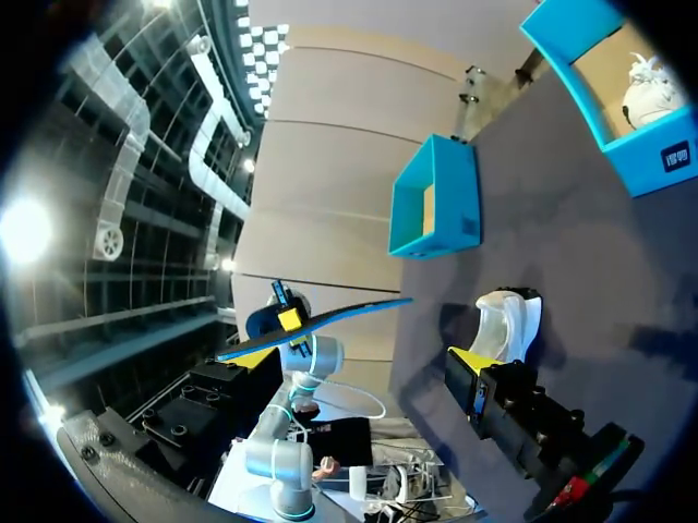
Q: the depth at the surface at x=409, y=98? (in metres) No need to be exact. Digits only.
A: 1.7
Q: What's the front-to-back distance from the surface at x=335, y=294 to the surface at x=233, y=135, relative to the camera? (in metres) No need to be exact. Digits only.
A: 2.7
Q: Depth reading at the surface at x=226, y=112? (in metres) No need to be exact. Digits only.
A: 3.9
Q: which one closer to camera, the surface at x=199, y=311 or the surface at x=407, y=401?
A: surface at x=407, y=401
